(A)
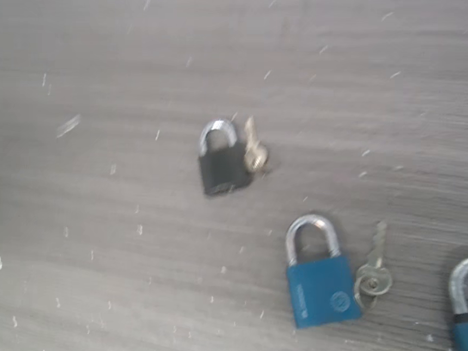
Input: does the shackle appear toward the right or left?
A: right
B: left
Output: A
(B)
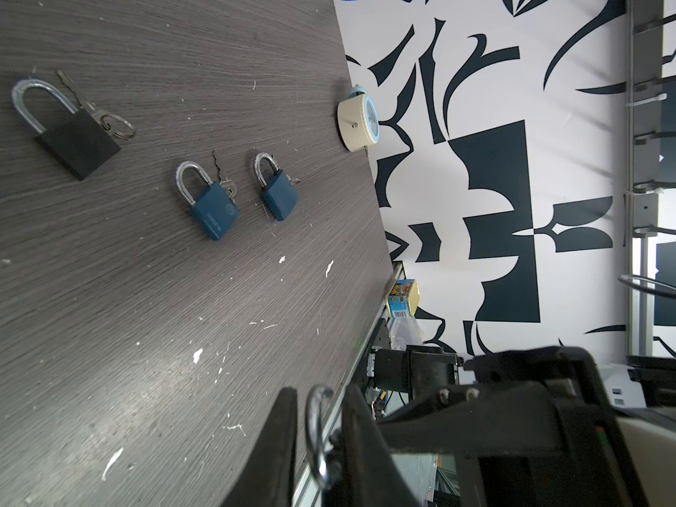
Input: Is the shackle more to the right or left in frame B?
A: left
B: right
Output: A
